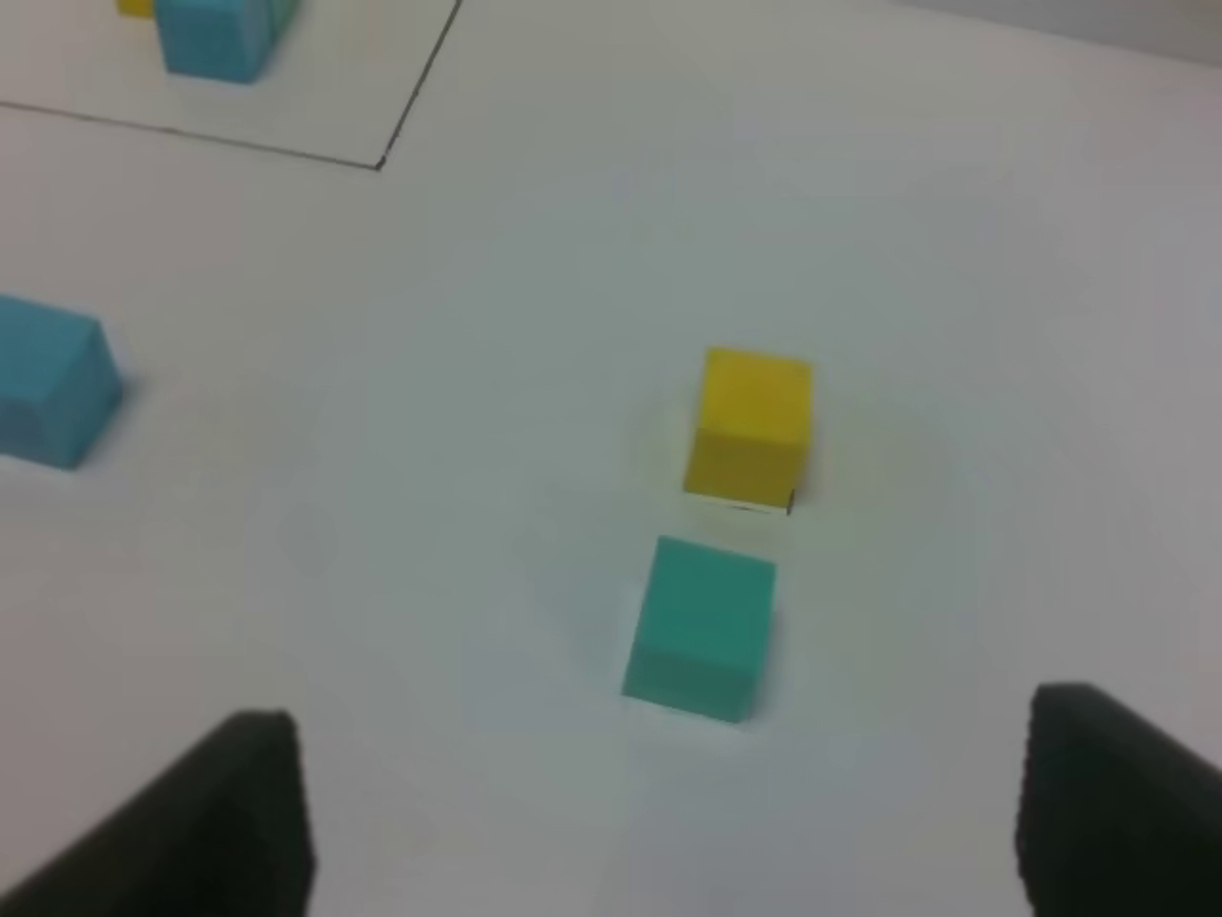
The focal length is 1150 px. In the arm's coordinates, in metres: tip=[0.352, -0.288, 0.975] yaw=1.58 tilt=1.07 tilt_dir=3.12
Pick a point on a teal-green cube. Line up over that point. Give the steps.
Teal-green cube: at (701, 625)
Where the gripper would land: below the image
Error right in the image ≈ 0.037 m
Error up in the image ≈ 0.135 m
Image right, in the arm's axes = (cos(yaw), sin(yaw)) = (cos(1.58), sin(1.58)) = (-0.009, 1.000)
Image up, in the arm's axes = (-sin(yaw), cos(yaw)) = (-1.000, -0.009)
Move = error right * image right + error up * image up = 0.037 * (-0.009, 1.000) + 0.135 * (-1.000, -0.009) = (-0.135, 0.036) m
New position = tip + move = (0.352, -0.288) + (-0.135, 0.036) = (0.217, -0.252) m
Length of the move = sqrt((-0.135)^2 + 0.036^2) = 0.140 m
Lined up before moving (within 0.02 m)? 0.140 >= 0.02, so no
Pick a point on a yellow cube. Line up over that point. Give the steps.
Yellow cube: at (751, 423)
Where the gripper would land: below the image
Error right in the image ≈ 0.060 m
Error up in the image ≈ 0.216 m
Image right, in the arm's axes = (cos(yaw), sin(yaw)) = (cos(1.58), sin(1.58)) = (-0.009, 1.000)
Image up, in the arm's axes = (-sin(yaw), cos(yaw)) = (-1.000, -0.009)
Move = error right * image right + error up * image up = 0.060 * (-0.009, 1.000) + 0.216 * (-1.000, -0.009) = (-0.217, 0.058) m
New position = tip + move = (0.352, -0.288) + (-0.217, 0.058) = (0.135, -0.230) m
Length of the move = sqrt((-0.217)^2 + 0.058^2) = 0.225 m
Lined up before moving (within 0.02 m)? 0.225 >= 0.02, so no
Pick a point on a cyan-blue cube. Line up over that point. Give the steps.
Cyan-blue cube: at (48, 381)
Where the gripper would land: below the image
Error right in the image ≈ -0.178 m
Error up in the image ≈ 0.215 m
Image right, in the arm's axes = (cos(yaw), sin(yaw)) = (cos(1.58), sin(1.58)) = (-0.009, 1.000)
Image up, in the arm's axes = (-sin(yaw), cos(yaw)) = (-1.000, -0.009)
Move = error right * image right + error up * image up = -0.178 * (-0.009, 1.000) + 0.215 * (-1.000, -0.009) = (-0.213, -0.180) m
New position = tip + move = (0.352, -0.288) + (-0.213, -0.180) = (0.139, -0.468) m
Length of the move = sqrt((-0.213)^2 + (-0.180)^2) = 0.279 m
Lined up before moving (within 0.02 m)? 0.279 >= 0.02, so no
